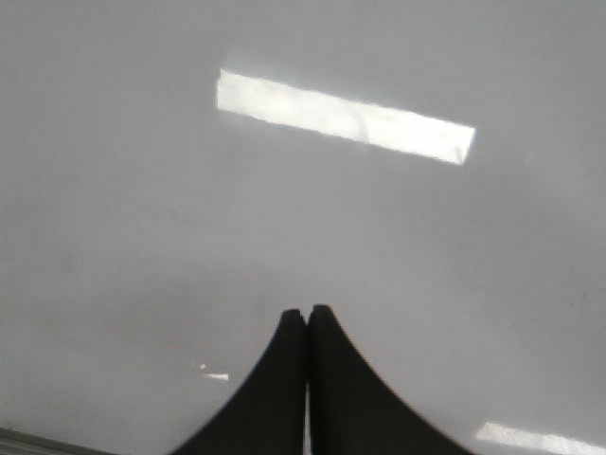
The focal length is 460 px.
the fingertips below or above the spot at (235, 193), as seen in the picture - Below.
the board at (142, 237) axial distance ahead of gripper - 0.077 m.
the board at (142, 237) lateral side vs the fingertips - Left.
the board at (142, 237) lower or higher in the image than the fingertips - Higher.
